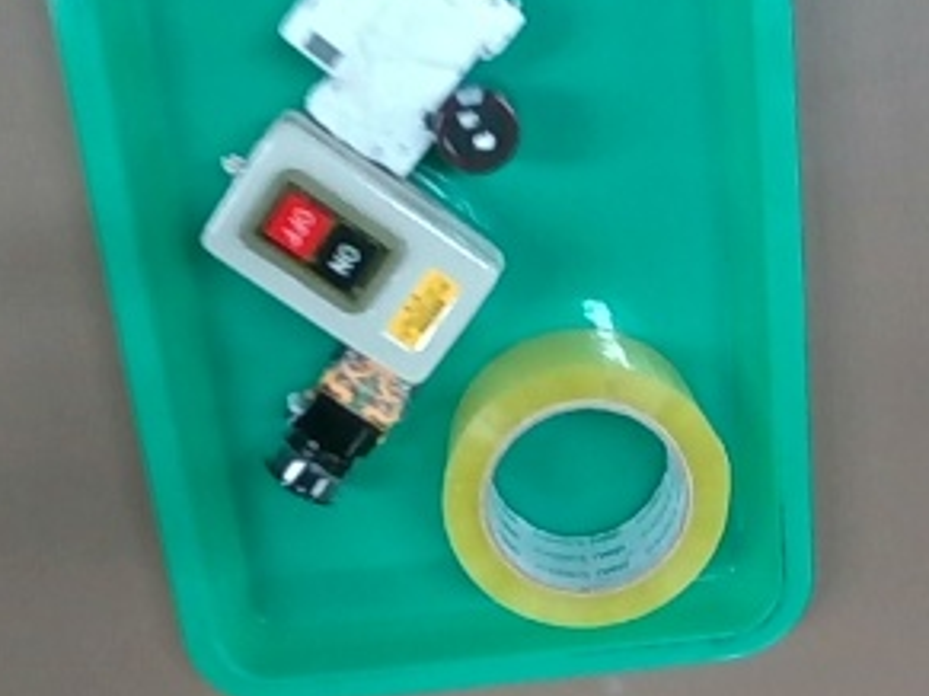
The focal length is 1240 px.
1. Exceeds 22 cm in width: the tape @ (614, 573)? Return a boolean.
false
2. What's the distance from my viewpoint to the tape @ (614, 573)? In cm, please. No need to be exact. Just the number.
50
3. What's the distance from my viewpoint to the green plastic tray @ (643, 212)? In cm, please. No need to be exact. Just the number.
49
